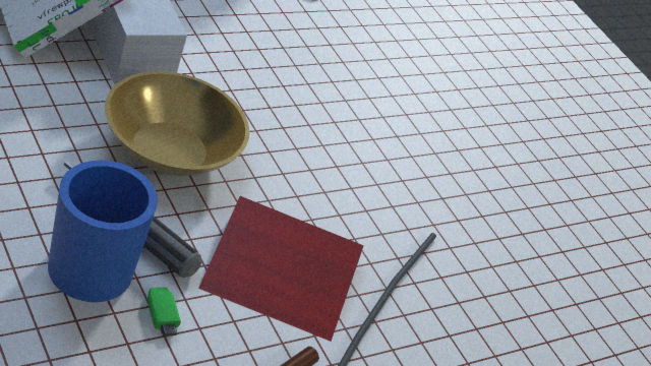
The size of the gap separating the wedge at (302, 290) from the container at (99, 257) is 39 mm.
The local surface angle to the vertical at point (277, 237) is 77 degrees.
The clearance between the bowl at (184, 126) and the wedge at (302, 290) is 22 mm.
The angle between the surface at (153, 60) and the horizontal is 90 degrees.
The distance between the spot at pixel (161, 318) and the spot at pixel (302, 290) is 94 mm.
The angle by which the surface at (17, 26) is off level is 39 degrees.
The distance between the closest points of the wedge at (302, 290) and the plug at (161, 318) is 20 mm.
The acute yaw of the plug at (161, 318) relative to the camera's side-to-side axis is 71 degrees.
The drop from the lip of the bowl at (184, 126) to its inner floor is 26 mm.
